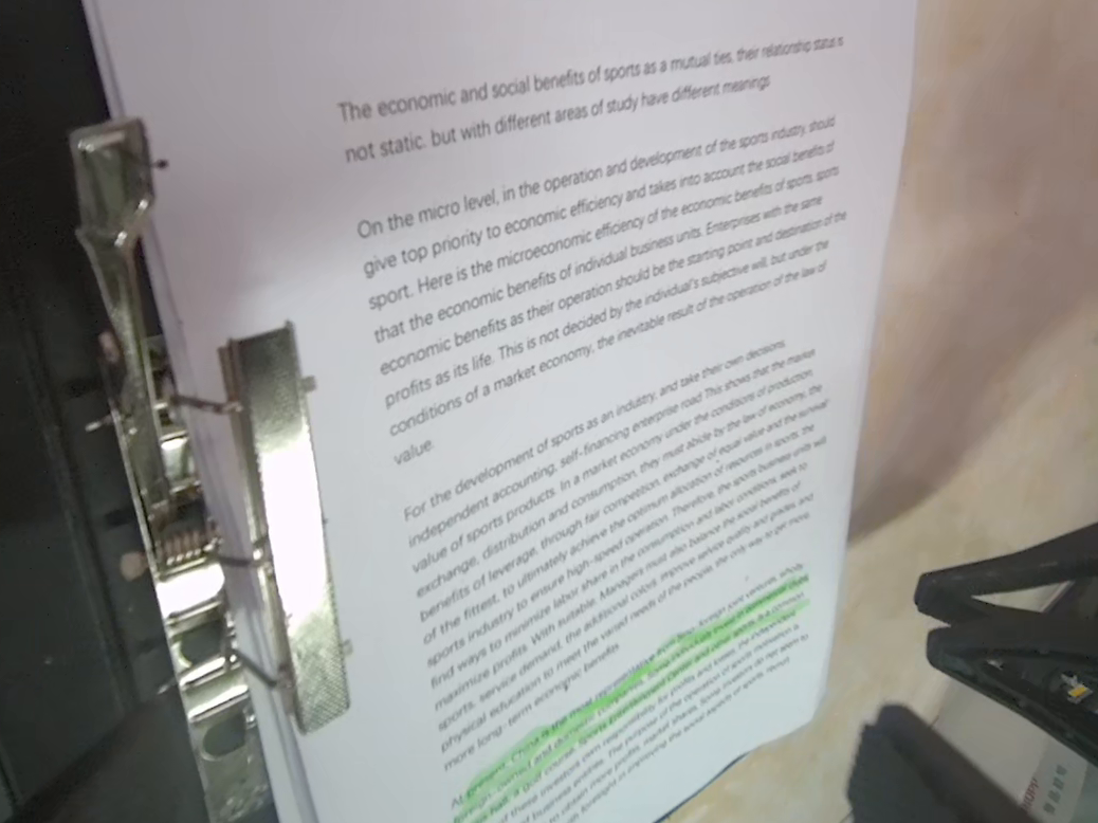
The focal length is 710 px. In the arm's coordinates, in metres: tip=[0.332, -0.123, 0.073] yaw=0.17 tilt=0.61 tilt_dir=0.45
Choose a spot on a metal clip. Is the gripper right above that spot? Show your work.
Metal clip: at (287, 519)
Going straight down, the gripper lands at: (332, 520)
Offset right in the image ≈ -0.014 m
Offset up in the image ≈ 0.012 m
Image right, in the arm's axes = (cos(yaw), sin(yaw)) = (cos(0.17), sin(0.17)) = (0.986, 0.169)
Image up, in the arm's axes = (-sin(yaw), cos(yaw)) = (-0.169, 0.986)
Move = offset right × image right + offset up × image up = -0.014 × (0.986, 0.169) + 0.012 × (-0.169, 0.986) = (-0.016, 0.009) m
New position = tip + move = (0.332, -0.123) + (-0.016, 0.009) = (0.316, -0.114) m
Length of the move = √((-0.016)² + 0.009²) = 0.018 m
Lined up (within 0.02 m)? 0.018 < 0.02, so yes
